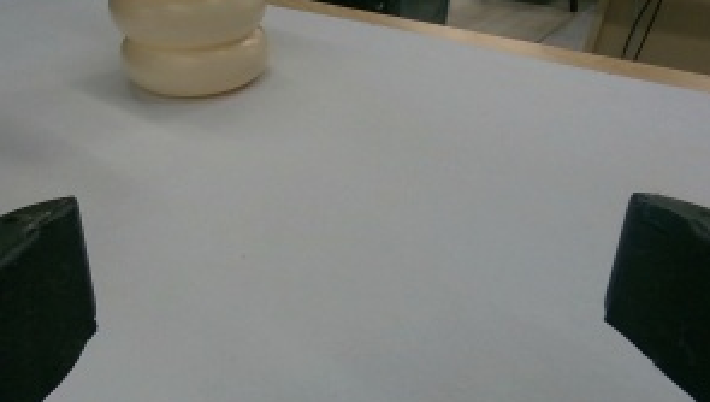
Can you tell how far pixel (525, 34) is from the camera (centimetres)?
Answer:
About 270.8cm from the camera.
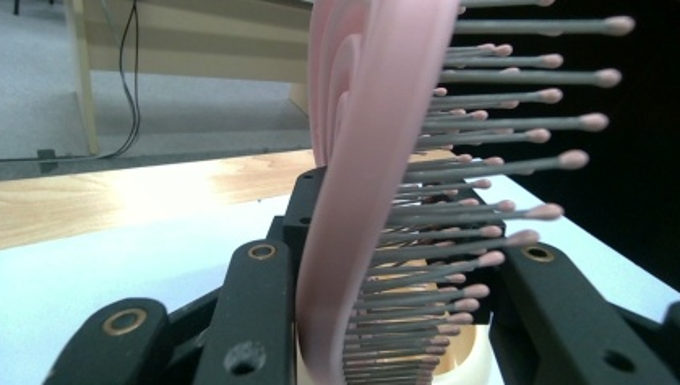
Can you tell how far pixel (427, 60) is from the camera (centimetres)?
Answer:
About 4.7cm from the camera.
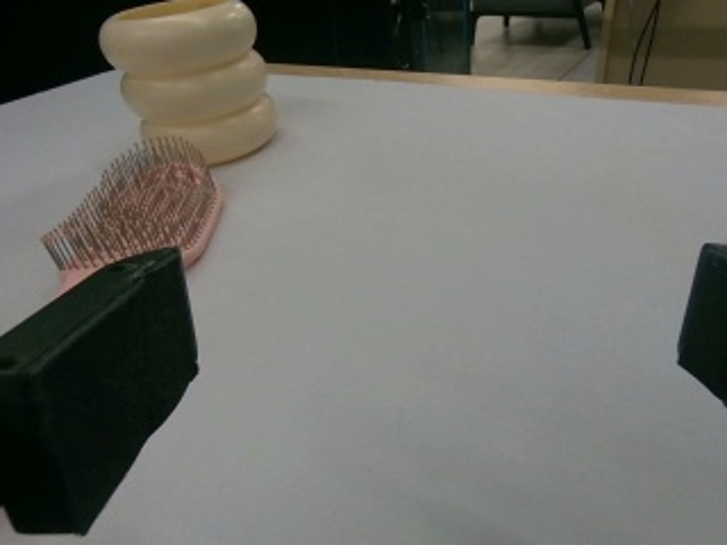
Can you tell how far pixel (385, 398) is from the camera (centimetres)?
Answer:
About 17.7cm from the camera.
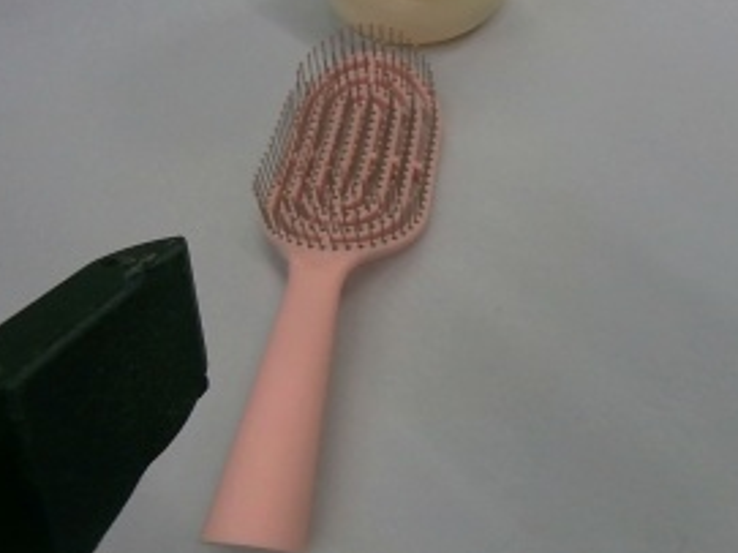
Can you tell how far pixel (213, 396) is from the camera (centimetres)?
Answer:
About 22.4cm from the camera.
